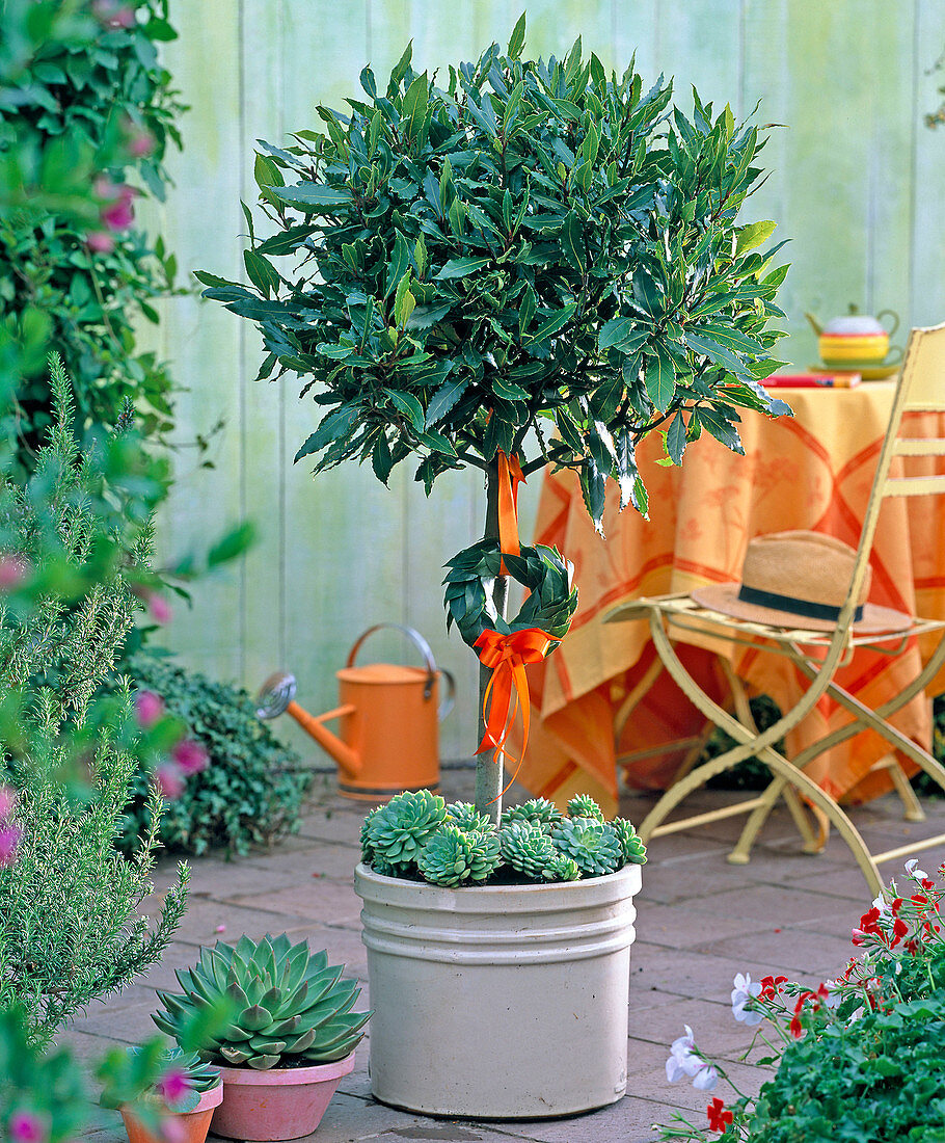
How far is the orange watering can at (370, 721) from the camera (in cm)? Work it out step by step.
Edges: (256, 698), (455, 698)
Real span ≈ 28.4 cm
Span in the image = 455 − 256 = 199 px
Focal length ≈ 3260 px
Distance from the camera = focal length × real span / span in the image = 3260 × 28.4 / 199 = 465.2 cm
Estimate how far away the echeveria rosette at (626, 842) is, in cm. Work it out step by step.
Edges: (621, 817), (638, 864)
Real span ≈ 5.0 cm
Span in the image = √((638 − 621)² + (864 − 817)²) = 50 px
Distance from the camera = focal length × real span / span in the image = 3260 × 5.0 / 50 = 326.0 cm
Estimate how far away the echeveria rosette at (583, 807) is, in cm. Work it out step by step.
Edges: (566, 810), (603, 814)
Real span ≈ 3.8 cm
Span in the image = √((603 − 566)² + (814 − 810)²) = 37 px
Distance from the camera = focal length × real span / span in the image = 3260 × 3.8 / 37 = 334.8 cm
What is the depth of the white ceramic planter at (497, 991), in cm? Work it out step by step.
Edges: (368, 988), (628, 988)
Real span ≈ 25.2 cm
Span in the image = 628 − 368 = 260 px
Distance from the camera = focal length × real span / span in the image = 3260 × 25.2 / 260 = 316.0 cm
